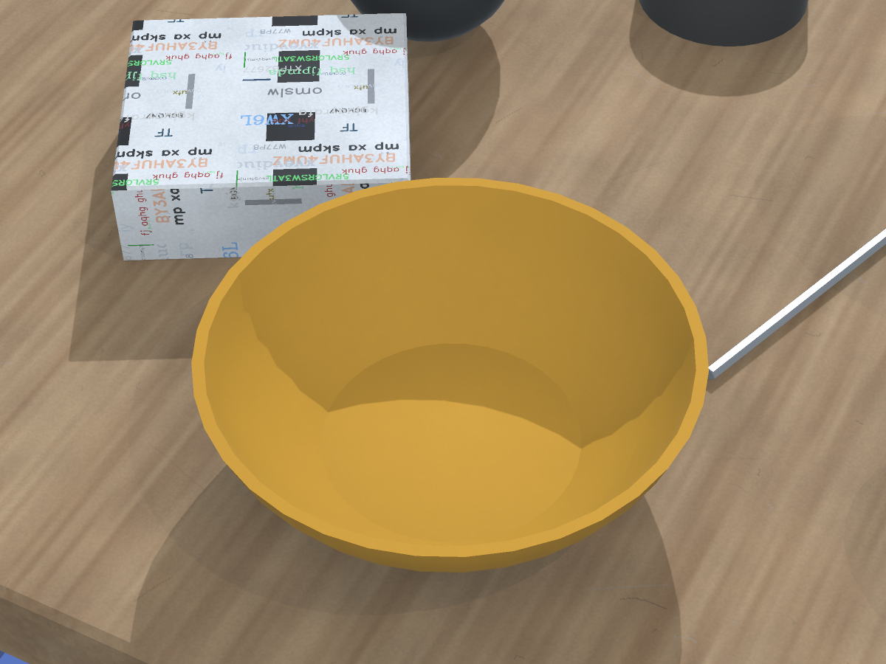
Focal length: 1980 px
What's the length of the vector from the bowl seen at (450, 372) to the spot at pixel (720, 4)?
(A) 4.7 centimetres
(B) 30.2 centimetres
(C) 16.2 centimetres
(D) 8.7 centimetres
(C) 16.2 centimetres
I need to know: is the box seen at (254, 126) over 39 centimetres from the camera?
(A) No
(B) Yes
(B) Yes
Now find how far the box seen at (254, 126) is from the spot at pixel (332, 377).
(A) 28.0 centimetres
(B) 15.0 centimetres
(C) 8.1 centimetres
(C) 8.1 centimetres
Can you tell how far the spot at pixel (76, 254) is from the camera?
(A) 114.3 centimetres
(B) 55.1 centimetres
(B) 55.1 centimetres
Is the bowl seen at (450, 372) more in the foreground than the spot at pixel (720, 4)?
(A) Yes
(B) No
(A) Yes
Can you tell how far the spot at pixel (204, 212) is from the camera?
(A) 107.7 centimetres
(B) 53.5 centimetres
(B) 53.5 centimetres
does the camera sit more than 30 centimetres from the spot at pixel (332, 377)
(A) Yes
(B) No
(A) Yes
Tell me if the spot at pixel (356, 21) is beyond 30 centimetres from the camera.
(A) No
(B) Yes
(B) Yes
